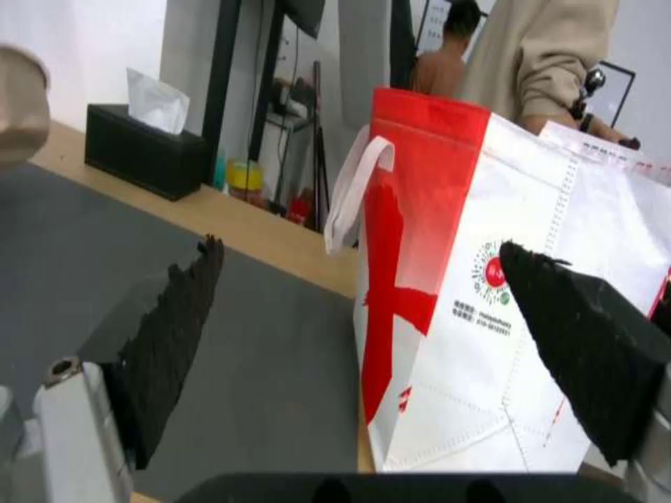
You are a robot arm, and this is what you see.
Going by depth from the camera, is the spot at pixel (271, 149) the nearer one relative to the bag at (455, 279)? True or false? false
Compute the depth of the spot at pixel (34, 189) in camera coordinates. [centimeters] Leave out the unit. 57.1
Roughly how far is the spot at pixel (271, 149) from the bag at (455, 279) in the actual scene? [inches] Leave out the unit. 81.8
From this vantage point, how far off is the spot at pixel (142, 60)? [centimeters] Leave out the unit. 81.7
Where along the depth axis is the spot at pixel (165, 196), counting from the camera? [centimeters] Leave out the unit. 72.3
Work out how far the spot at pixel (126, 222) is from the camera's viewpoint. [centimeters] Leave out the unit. 59.6
